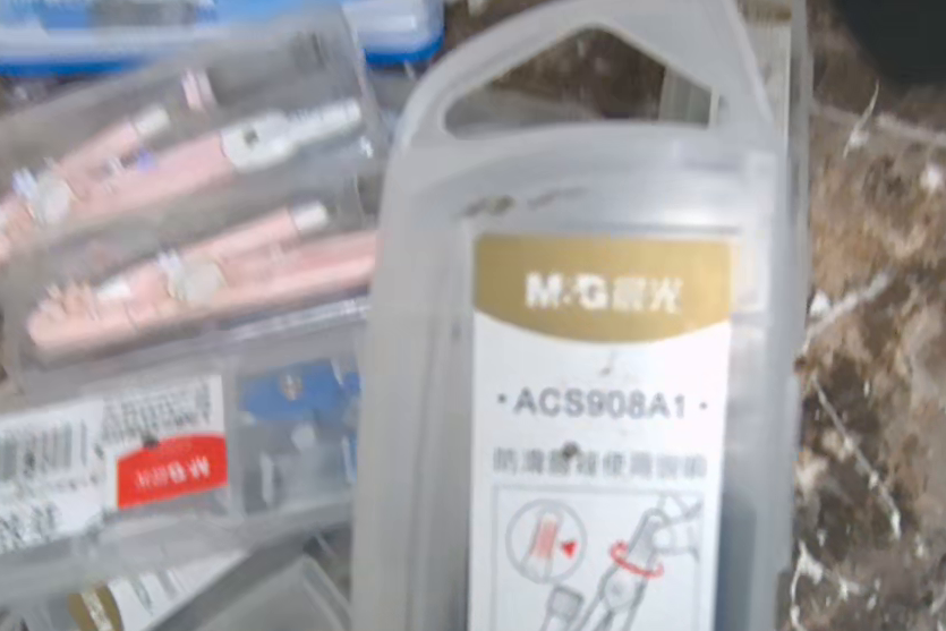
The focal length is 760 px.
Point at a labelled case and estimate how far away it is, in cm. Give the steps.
Position in the image: (681, 187)
Edge pixels: (359, 523), (790, 545)
Apparent size = sqrt((790 - 359)**2 + (545 - 523)**2) = 432 px
True size ~ 4.2 cm
Distance = focal length * true size / apparent size = 760 * 4.2 / 432 = 7.4 cm
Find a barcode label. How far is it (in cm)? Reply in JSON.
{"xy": [23, 455], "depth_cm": 16.9}
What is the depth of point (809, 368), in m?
0.219
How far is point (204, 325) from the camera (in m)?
0.185
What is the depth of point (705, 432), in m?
0.069
